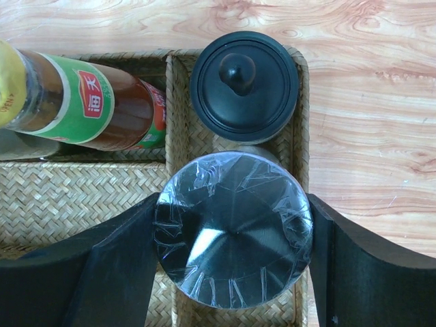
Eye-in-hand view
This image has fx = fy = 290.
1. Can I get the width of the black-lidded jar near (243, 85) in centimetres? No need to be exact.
6 cm
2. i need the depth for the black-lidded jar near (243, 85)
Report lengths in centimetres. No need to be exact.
15 cm
